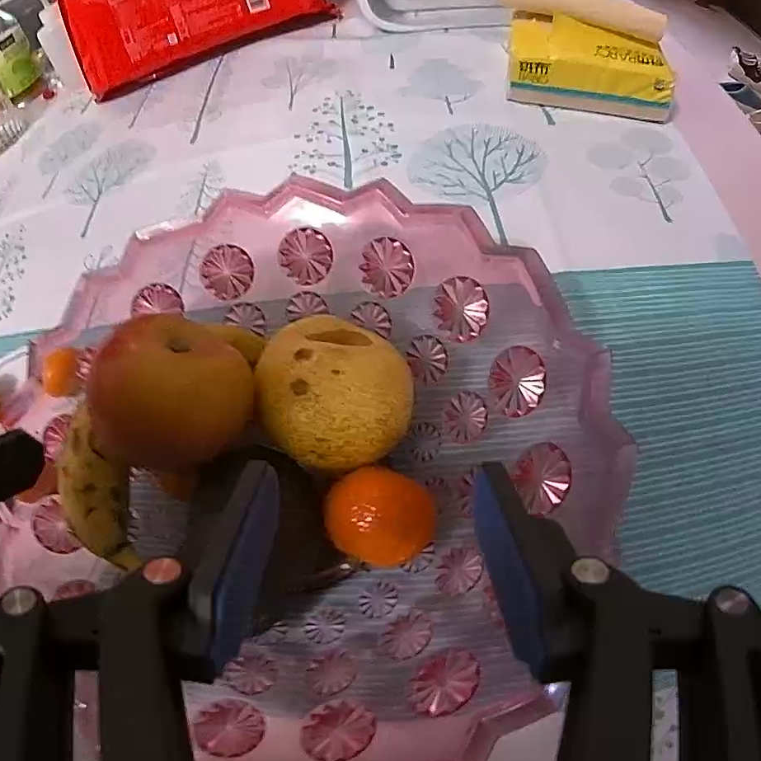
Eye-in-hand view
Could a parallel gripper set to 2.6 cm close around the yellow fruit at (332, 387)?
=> No.
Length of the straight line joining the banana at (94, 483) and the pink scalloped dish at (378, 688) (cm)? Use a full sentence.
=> distance from the banana at (94, 483) to the pink scalloped dish at (378, 688) is roughly 15 cm
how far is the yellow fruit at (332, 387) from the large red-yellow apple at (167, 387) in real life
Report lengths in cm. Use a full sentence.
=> The large red-yellow apple at (167, 387) and the yellow fruit at (332, 387) are 6 cm apart.
